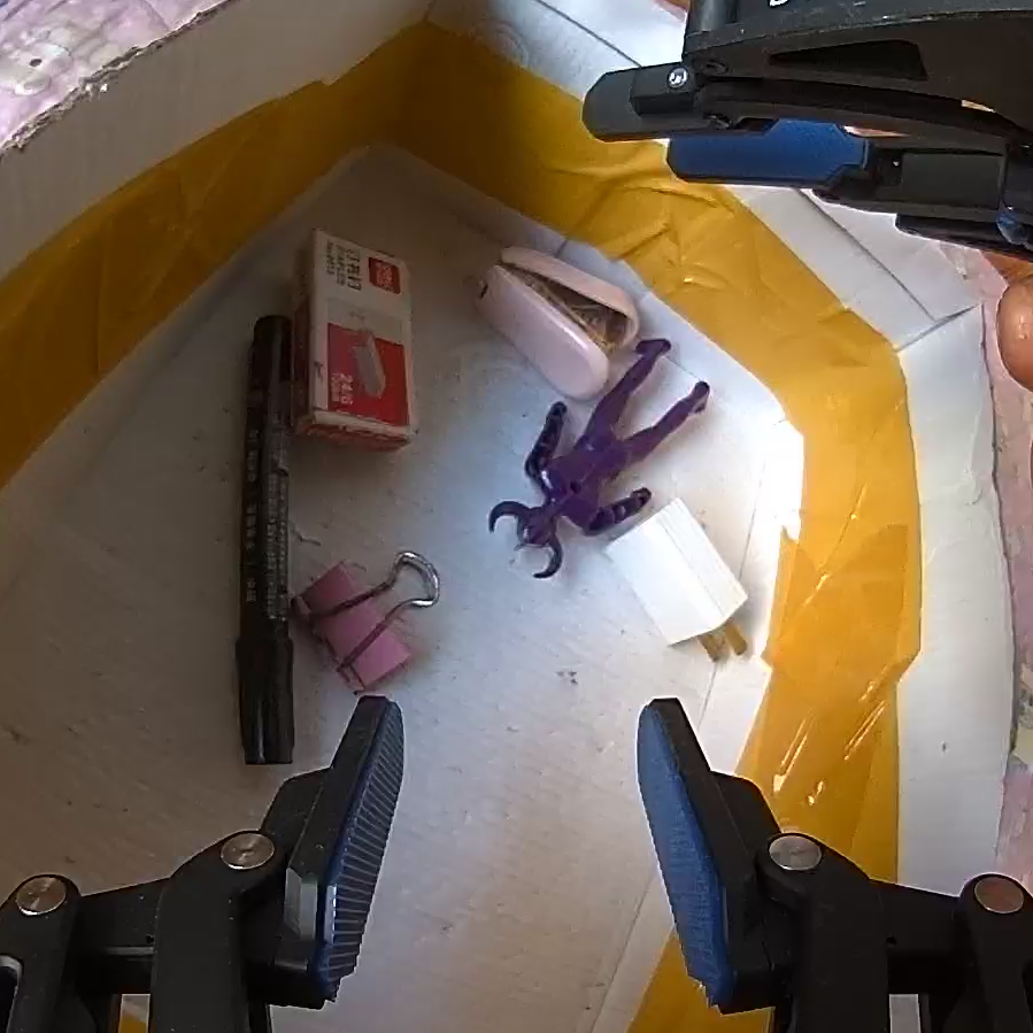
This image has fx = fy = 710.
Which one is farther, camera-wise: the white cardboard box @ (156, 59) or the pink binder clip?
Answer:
The pink binder clip.
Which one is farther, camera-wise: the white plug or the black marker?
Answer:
The white plug.
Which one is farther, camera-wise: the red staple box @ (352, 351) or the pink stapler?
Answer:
The pink stapler.
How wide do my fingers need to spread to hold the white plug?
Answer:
1.2 inches.
